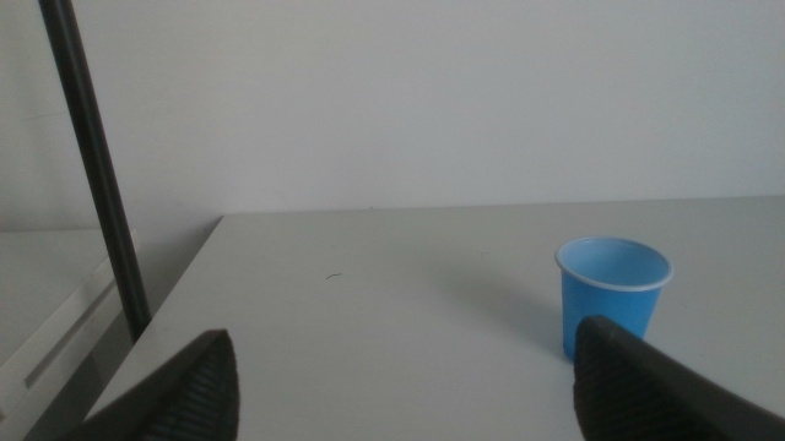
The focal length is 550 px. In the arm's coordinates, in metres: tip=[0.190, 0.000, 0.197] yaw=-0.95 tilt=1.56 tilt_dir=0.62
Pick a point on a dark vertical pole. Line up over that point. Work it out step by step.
Dark vertical pole: at (97, 173)
Where the gripper would land: below the image
Error right in the image: about -0.216 m
Error up in the image: about 0.287 m
Image right, in the arm's axes = (cos(yaw), sin(yaw)) = (cos(-0.95), sin(-0.95)) = (0.582, -0.813)
Image up, in the arm's axes = (-sin(yaw), cos(yaw)) = (0.813, 0.582)
Move = error right * image right + error up * image up = -0.216 * (0.582, -0.813) + 0.287 * (0.813, 0.582) = (0.108, 0.343) m
New position = tip + move = (0.190, 0.000) + (0.108, 0.343) = (0.298, 0.343) m
Distance to move = sqrt(0.108^2 + 0.343^2) = 0.360 m
Lined up before moving (within 0.02 m)? 0.360 >= 0.02, so no
